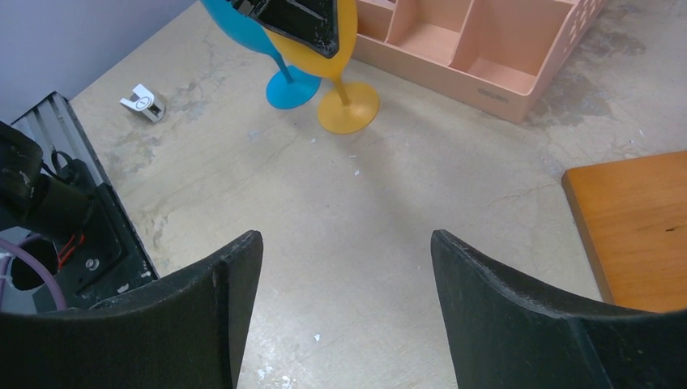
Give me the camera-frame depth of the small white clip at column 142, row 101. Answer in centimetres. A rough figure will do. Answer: 48
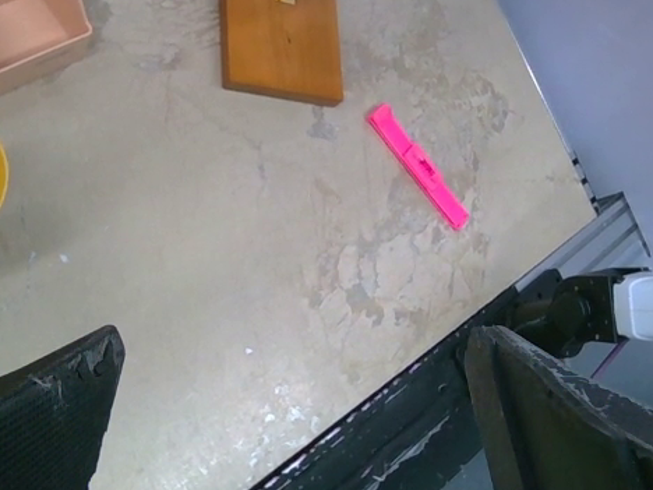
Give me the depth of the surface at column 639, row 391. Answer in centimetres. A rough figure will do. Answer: 76
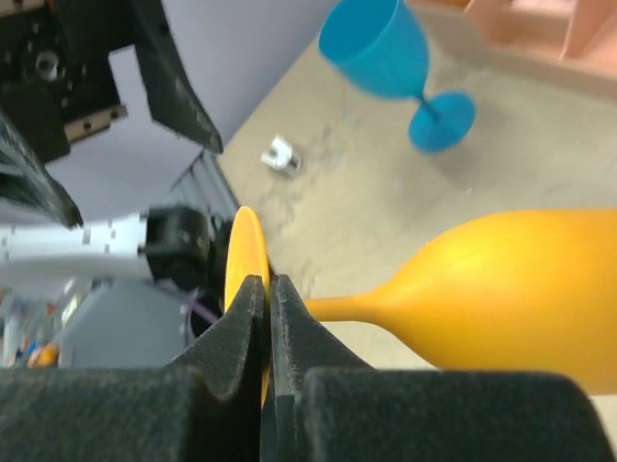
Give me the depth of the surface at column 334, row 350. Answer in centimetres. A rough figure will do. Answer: 9
